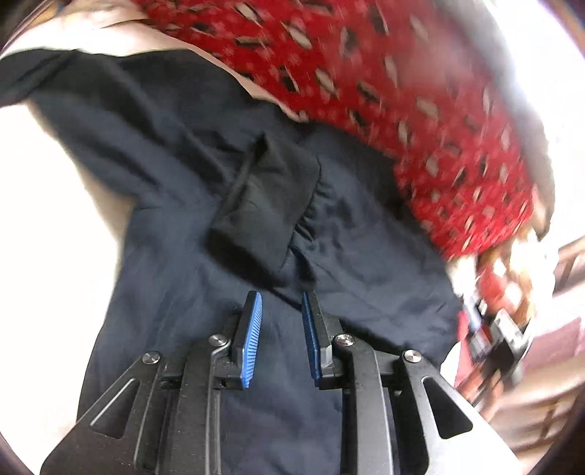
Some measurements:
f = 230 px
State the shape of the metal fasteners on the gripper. Small and round
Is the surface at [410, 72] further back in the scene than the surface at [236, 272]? yes
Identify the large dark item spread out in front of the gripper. It is a dark long-sleeved garment.
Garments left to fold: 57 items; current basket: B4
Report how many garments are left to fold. 57 items
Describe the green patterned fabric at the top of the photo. The patterned fabric at the top is red, not green, with small dark and pale motifs.
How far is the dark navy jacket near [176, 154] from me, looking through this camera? By my estimate, the dark navy jacket near [176, 154] is 13.3 cm from the camera.
